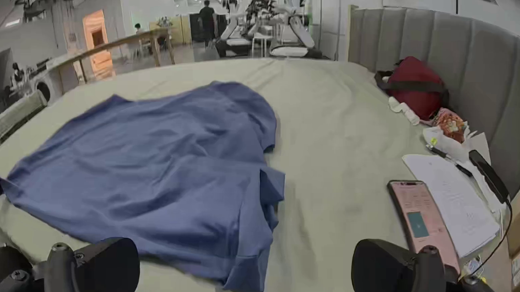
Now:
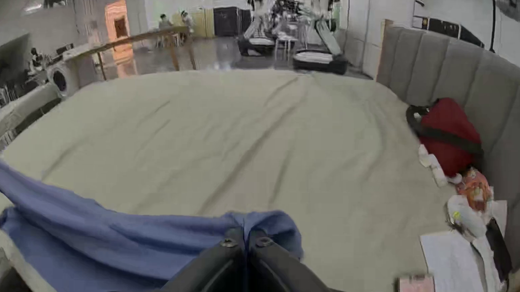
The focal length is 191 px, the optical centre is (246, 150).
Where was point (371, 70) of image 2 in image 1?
[344, 56]
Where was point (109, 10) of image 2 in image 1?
[87, 22]
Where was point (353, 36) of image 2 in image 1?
[326, 31]
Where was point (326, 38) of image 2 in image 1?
[300, 33]
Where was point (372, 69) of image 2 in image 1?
[344, 55]
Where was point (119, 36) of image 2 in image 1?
[97, 48]
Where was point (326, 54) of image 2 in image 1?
[301, 47]
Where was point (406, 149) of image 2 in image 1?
[376, 101]
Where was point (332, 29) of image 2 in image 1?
[305, 24]
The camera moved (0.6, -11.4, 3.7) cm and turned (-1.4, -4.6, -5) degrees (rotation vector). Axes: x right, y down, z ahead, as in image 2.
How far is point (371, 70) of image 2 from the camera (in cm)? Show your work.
In image 1: (344, 56)
Lens distortion: too large to triangulate
Depth ≈ 239.3 cm
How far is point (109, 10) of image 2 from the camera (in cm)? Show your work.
In image 1: (87, 22)
Lens distortion: too large to triangulate
Depth ≈ 477.6 cm
